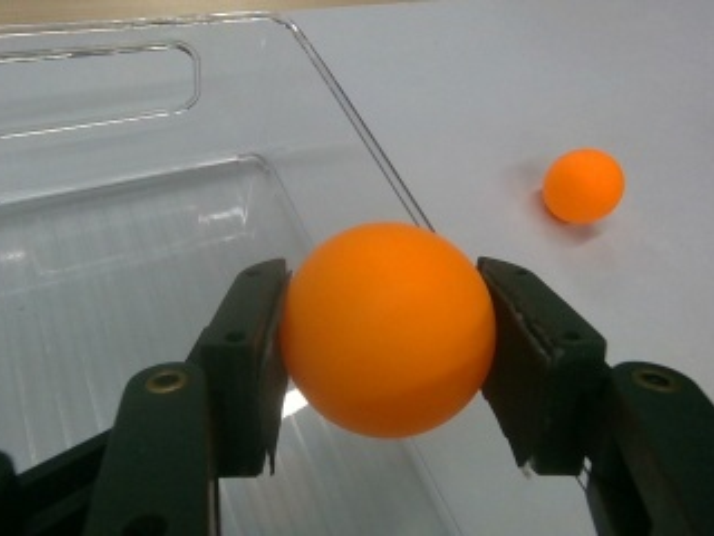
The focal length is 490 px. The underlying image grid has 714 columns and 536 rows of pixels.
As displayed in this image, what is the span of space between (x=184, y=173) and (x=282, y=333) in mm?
173

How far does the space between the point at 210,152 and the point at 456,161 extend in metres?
0.138

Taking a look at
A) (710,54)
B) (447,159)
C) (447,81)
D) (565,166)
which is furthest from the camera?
(710,54)

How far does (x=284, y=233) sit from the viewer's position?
227mm

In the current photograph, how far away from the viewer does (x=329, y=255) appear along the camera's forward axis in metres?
0.076

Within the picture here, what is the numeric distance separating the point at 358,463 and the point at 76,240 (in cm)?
14.7

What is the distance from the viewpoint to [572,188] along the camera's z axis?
256 mm

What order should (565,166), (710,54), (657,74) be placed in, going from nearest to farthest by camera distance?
1. (565,166)
2. (657,74)
3. (710,54)

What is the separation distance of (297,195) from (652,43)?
37.6cm

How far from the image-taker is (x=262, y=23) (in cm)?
18.2

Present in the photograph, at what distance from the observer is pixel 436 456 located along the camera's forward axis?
0.621 ft

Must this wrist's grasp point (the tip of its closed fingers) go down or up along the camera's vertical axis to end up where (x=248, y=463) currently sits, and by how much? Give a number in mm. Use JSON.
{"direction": "down", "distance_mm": 21}

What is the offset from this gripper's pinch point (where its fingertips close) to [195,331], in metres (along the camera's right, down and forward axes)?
(-0.069, 0.018, 0.077)

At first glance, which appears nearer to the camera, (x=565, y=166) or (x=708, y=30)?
(x=565, y=166)

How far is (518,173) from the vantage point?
294mm

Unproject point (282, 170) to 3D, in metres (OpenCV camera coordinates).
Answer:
(-0.039, -0.050, 0.247)

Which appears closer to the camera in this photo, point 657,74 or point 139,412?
point 139,412

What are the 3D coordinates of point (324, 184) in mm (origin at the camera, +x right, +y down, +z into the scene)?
(-17, -43, 250)

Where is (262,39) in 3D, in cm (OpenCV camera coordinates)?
(-3.7, -8.9, 18.7)

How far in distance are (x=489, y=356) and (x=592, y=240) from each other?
0.760 ft

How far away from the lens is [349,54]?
1.025 feet

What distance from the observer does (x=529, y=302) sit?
0.076 m

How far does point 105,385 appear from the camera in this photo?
172mm

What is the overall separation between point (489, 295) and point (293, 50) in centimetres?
14.2

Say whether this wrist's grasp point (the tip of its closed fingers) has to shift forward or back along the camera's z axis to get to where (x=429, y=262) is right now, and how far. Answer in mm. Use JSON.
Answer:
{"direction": "back", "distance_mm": 41}

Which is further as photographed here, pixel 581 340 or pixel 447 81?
pixel 447 81

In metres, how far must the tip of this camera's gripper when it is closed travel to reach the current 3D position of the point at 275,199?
0.136
